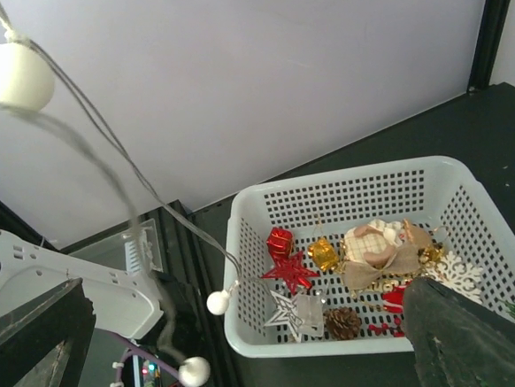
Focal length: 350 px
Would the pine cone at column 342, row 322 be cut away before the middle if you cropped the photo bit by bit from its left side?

No.

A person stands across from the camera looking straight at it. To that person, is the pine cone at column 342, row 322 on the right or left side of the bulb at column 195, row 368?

Left.

